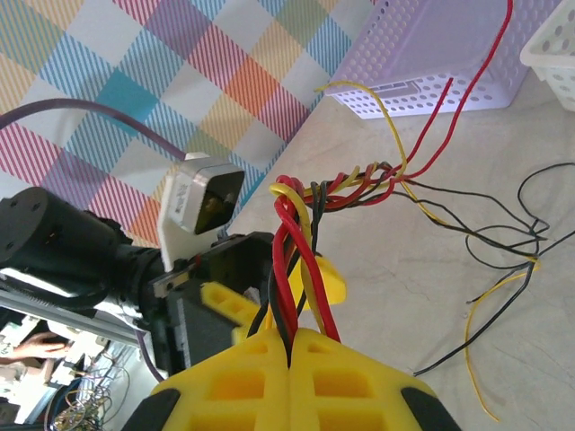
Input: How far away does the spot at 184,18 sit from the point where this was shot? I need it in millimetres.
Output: Maybe 634 mm.
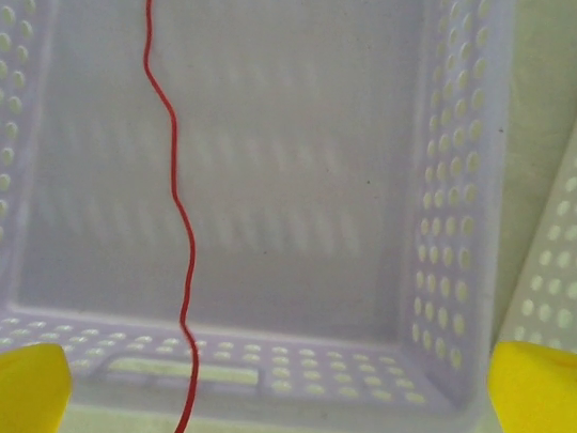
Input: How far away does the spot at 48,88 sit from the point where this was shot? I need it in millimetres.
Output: Maybe 246 mm.
